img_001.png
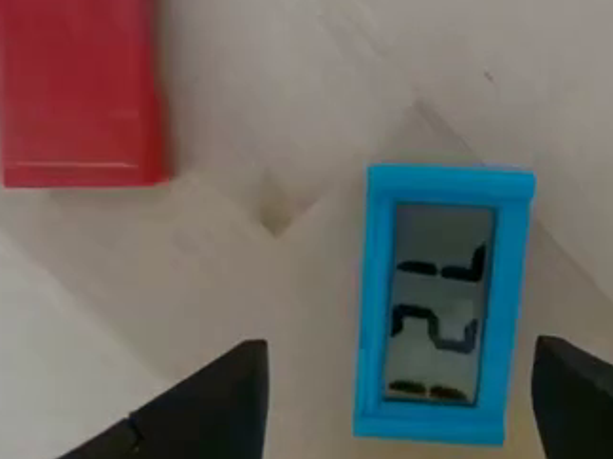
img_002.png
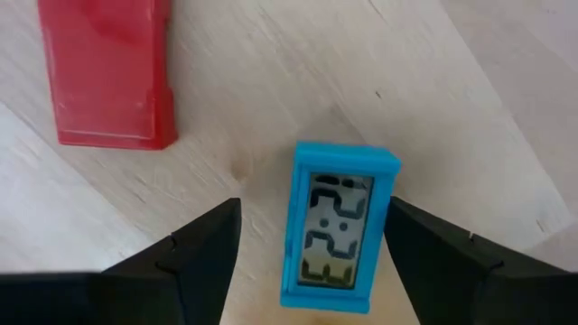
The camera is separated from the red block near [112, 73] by 9 cm.
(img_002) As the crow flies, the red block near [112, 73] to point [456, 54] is 11 cm.
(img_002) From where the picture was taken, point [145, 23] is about 8 cm away.
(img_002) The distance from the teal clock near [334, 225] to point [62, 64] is 10 cm.
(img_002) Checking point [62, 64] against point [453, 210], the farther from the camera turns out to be point [453, 210].
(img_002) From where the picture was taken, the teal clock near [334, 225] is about 11 cm away.
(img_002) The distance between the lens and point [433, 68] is 10 cm.
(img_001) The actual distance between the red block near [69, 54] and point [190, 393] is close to 8 cm.
